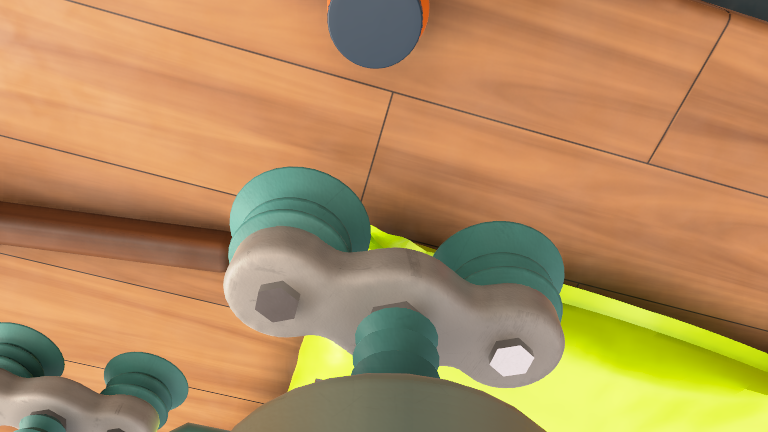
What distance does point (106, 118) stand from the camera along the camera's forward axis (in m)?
0.431

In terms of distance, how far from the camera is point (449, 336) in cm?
11.3

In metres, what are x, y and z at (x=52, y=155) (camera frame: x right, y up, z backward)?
(-0.265, 0.048, -0.449)

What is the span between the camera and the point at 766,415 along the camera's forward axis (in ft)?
1.522

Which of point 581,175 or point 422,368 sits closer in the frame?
point 422,368

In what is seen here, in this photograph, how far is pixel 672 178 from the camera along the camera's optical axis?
0.437 meters

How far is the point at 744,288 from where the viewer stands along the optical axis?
0.487 meters

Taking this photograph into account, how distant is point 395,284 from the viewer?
107 mm

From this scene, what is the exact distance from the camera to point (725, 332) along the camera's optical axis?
1.682 feet

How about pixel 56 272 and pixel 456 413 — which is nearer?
pixel 456 413

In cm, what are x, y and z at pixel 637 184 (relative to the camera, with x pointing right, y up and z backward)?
(19.9, 2.5, -44.1)

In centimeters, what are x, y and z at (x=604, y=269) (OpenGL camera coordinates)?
(19.0, -4.6, -48.3)

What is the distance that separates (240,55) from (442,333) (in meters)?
0.341

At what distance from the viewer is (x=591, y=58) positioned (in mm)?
393

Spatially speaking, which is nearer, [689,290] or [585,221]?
[585,221]

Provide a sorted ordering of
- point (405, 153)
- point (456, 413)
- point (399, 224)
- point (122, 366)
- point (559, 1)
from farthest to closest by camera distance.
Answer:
point (399, 224)
point (405, 153)
point (559, 1)
point (122, 366)
point (456, 413)

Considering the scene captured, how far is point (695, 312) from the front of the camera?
50.2 centimetres

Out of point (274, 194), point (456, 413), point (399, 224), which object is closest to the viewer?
point (456, 413)

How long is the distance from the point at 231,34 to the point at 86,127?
14.3 cm

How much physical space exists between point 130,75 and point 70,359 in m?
0.319

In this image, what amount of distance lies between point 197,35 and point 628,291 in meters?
0.409

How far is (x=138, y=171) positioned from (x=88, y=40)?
104 millimetres

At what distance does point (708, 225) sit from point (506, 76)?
0.214 meters
